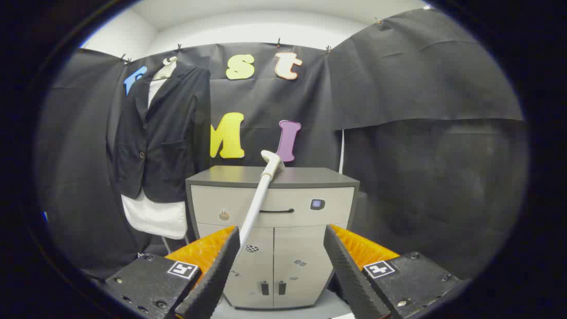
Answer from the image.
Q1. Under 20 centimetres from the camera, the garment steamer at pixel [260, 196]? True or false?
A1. false

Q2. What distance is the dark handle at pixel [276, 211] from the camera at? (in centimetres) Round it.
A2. Close to 49 centimetres.

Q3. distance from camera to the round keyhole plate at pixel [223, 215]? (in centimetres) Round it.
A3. It's 48 centimetres away.

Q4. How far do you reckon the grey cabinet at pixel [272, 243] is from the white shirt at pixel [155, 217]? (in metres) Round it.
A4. Approximately 0.50 metres.

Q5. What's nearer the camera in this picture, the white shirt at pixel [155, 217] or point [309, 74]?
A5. The white shirt at pixel [155, 217] is nearer the lens.

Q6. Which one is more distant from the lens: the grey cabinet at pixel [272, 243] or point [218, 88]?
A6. Looks like point [218, 88].

